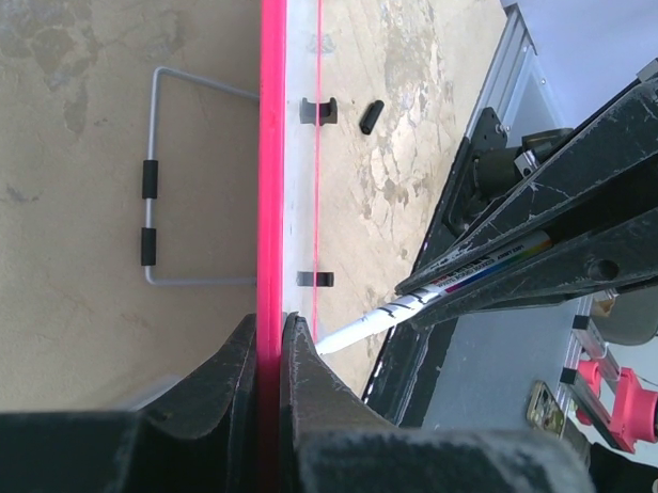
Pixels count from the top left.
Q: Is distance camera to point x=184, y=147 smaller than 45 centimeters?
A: Yes.
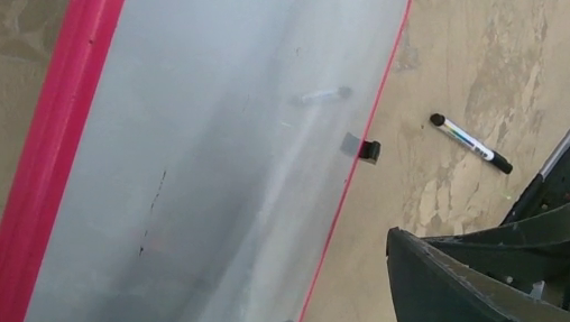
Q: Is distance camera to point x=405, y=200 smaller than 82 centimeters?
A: Yes.
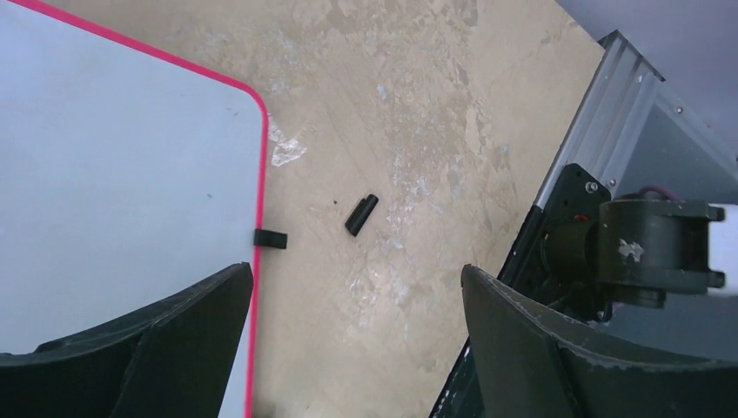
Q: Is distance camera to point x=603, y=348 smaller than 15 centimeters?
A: Yes.
